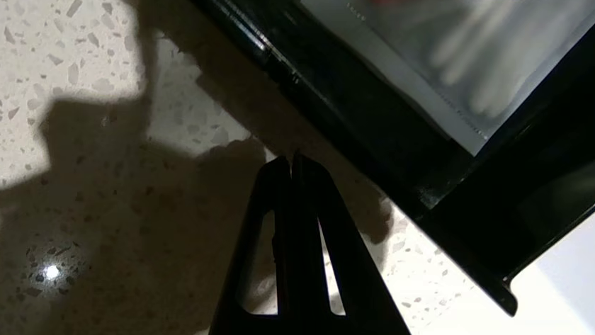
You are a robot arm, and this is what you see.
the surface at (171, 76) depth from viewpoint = 14.2 cm
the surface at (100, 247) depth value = 15.4 cm
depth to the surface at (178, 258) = 16.2 cm
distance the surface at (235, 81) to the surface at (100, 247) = 7.4 cm
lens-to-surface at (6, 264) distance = 14.9 cm
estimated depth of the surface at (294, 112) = 15.4 cm
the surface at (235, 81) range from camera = 14.7 cm
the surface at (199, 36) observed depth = 14.0 cm
